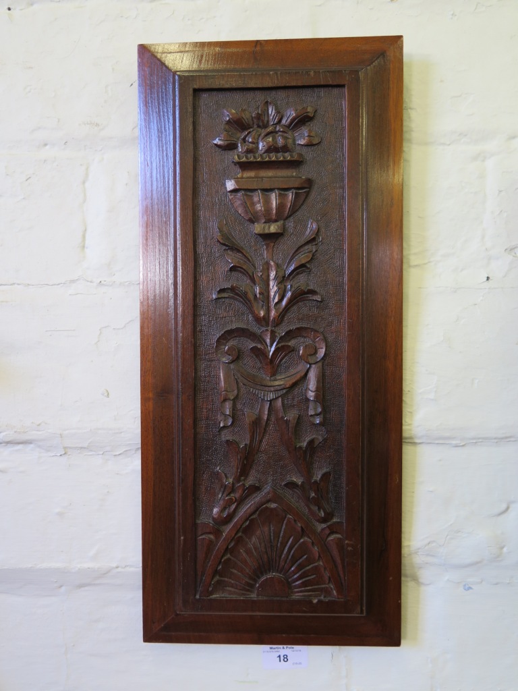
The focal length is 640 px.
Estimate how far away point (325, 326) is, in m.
0.600
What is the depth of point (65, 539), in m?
0.630
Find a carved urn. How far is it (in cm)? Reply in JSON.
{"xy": [267, 163], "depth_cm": 59.4}
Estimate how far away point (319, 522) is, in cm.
60.1
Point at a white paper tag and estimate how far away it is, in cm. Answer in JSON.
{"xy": [284, 656], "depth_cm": 61.6}
